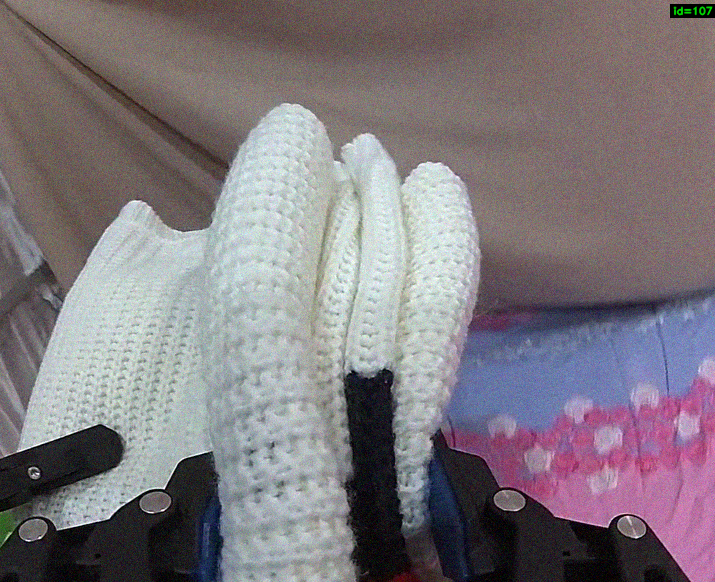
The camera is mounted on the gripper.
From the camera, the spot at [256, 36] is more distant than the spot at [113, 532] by 35.4 centimetres.
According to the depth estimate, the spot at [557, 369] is 56.3 centimetres from the camera.
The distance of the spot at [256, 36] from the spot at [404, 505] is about 48.4 centimetres.
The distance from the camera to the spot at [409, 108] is 44.3 centimetres.
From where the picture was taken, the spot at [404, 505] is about 9.3 centimetres away.
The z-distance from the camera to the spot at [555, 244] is 49.2 centimetres.
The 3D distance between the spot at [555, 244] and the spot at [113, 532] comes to 53.2 centimetres.
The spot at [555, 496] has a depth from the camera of 41.0 centimetres.
